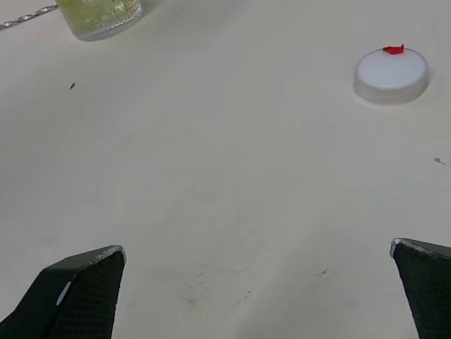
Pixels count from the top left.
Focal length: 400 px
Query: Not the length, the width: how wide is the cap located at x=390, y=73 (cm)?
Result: 4.1cm
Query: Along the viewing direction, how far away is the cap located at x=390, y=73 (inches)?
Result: 8.9in
